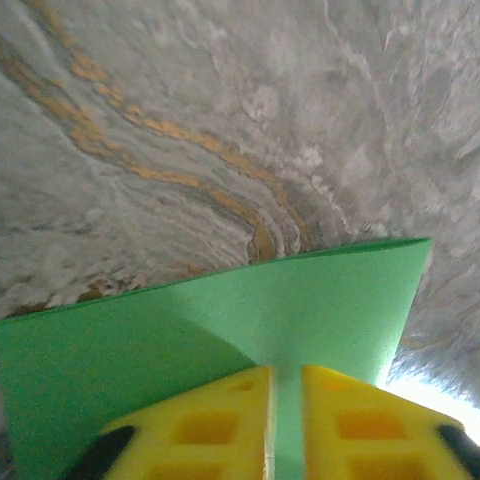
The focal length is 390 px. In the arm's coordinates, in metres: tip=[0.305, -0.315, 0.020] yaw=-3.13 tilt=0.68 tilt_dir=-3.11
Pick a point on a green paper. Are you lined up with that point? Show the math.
Green paper: pixel (80, 365)
Where the gripper would land if lowered vertically: (281, 384)
Offset right in the image ≈ -0.040 m
Offset up in the image ≈ 0.027 m
Image right, in the arm's axes = (cos(yaw), sin(yaw)) = (cos(-3.13), sin(-3.13)) = (-1.000, -0.012)
Image up, in the arm's axes = (-sin(yaw), cos(yaw)) = (0.012, -1.000)
Move = offset right × image right + offset up × image up = -0.040 × (-1.000, -0.012) + 0.027 × (0.012, -1.000) = (0.040, -0.027) m
New position = tip + move = (0.305, -0.315) + (0.040, -0.027) = (0.345, -0.342) m
Distance to move = √(0.040² + (-0.027)²) = 0.048 m
Lined up (within 0.02 m)? 0.048 ≥ 0.02, so no
